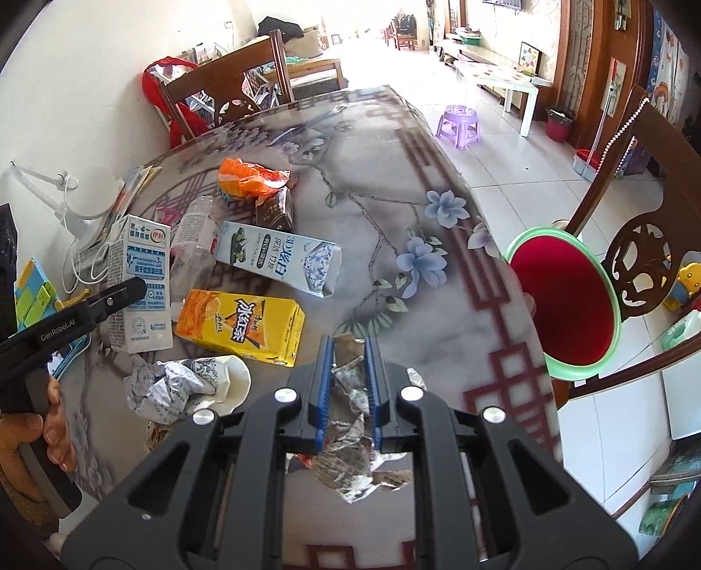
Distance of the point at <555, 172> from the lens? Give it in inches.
52.6 in
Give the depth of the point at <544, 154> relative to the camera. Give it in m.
1.443 m
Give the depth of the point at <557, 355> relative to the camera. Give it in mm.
410 mm
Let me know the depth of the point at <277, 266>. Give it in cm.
26.1 cm
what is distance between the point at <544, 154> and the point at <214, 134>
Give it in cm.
205.6 cm
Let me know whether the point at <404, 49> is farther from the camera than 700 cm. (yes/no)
no
